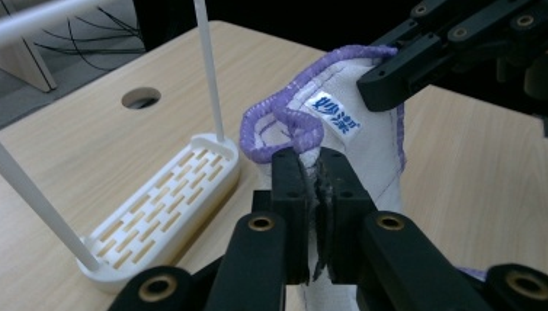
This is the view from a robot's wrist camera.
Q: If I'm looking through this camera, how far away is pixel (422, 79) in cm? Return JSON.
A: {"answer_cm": 14.4}
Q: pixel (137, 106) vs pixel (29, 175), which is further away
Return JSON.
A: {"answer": "pixel (137, 106)"}
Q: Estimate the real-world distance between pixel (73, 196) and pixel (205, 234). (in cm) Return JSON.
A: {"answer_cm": 13.6}
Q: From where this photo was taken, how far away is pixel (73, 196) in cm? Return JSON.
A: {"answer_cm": 30.2}
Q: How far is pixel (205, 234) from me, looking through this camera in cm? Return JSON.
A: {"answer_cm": 27.7}
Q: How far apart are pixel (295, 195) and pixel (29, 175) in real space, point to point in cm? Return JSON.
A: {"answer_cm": 34.8}
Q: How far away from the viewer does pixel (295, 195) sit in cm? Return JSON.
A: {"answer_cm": 7.8}
